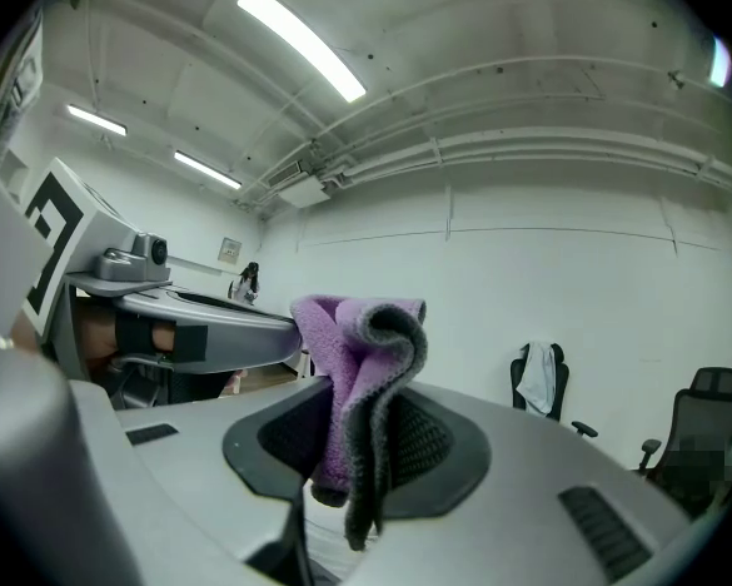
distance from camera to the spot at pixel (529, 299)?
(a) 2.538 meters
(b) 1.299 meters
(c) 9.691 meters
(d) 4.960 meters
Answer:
(b) 1.299 meters
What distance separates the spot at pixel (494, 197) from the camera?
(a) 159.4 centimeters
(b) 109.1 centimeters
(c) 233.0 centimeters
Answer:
(a) 159.4 centimeters
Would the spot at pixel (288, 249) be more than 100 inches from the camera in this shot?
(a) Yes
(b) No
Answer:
(a) Yes
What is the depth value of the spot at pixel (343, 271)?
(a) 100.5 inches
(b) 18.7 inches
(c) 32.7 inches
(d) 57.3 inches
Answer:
(a) 100.5 inches
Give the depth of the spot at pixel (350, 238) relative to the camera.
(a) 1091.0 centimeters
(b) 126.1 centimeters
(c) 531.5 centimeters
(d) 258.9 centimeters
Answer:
(d) 258.9 centimeters
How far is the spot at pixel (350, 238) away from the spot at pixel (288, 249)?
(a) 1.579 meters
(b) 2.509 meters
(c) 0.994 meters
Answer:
(a) 1.579 meters
